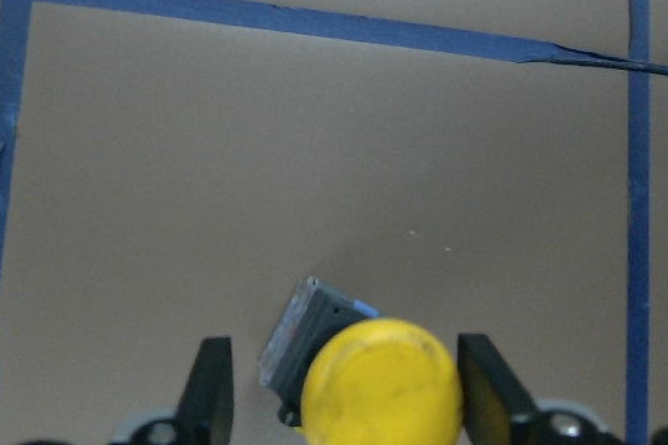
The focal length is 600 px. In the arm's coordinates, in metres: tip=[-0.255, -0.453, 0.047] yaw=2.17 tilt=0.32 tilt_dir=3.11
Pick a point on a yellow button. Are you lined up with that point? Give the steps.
Yellow button: at (380, 395)
Going straight down, the gripper lands at: (342, 366)
Gap right in the picture ≈ 0.002 m
Gap up in the picture ≈ -0.001 m
Picture right, in the arm's axes = (cos(yaw), sin(yaw)) = (cos(2.17), sin(2.17)) = (-0.564, 0.826)
Picture up, in the arm's axes = (-sin(yaw), cos(yaw)) = (-0.826, -0.564)
Move = gap right × picture right + gap up × picture up = 0.002 × (-0.564, 0.826) + (-0.001) × (-0.826, -0.564) = (0.000, 0.002) m
Goal = tip + move = (-0.255, -0.453) + (0.000, 0.002) = (-0.255, -0.451) m
Length of the move = √(0.000² + 0.002²) = 0.002 m
Lined up (within 0.02 m)? 0.002 < 0.02, so yes
